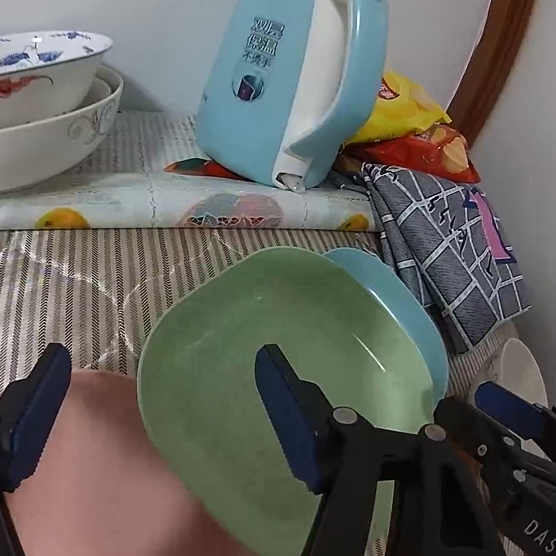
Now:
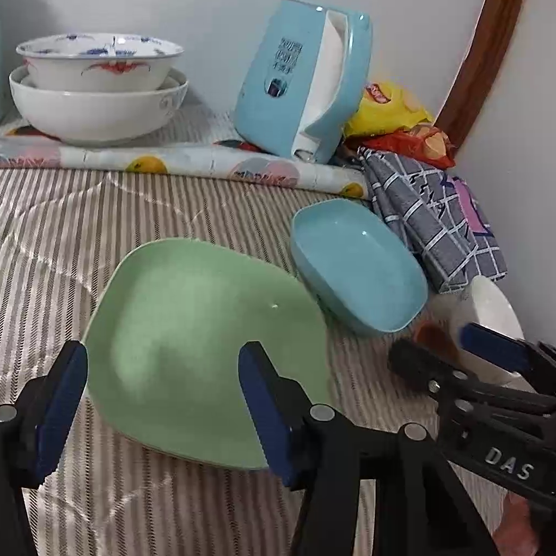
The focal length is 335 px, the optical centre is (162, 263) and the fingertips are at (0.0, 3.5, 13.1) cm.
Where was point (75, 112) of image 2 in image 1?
out of view
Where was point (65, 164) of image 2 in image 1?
out of view
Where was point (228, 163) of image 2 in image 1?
[178, 207]
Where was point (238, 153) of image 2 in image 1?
[194, 187]
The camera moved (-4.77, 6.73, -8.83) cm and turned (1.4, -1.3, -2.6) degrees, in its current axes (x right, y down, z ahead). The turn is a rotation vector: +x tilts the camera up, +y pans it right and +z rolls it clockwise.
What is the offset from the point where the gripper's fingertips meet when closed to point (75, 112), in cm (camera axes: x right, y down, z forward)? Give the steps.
Match in image 1: out of view, so can't triangulate
Depth: about 26.4 cm
Right of the camera: about -7.6 cm
Down from the camera: about -13.1 cm
From the fingertips = (right, down, depth) - fingertips = (-7.6, -13.1, 26.4) - (0.0, 3.5, 13.1) = (-7.6, -16.6, 13.3) cm
Between the fingers? no
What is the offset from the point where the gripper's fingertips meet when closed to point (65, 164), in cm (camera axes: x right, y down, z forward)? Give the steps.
Match in image 1: out of view, so can't triangulate
Depth: about 30.0 cm
Right of the camera: about -9.3 cm
Down from the camera: about -9.4 cm
From the fingertips = (right, down, depth) - fingertips = (-9.3, -9.4, 30.0) - (0.0, 3.5, 13.1) = (-9.3, -12.9, 16.9) cm
Between the fingers? no
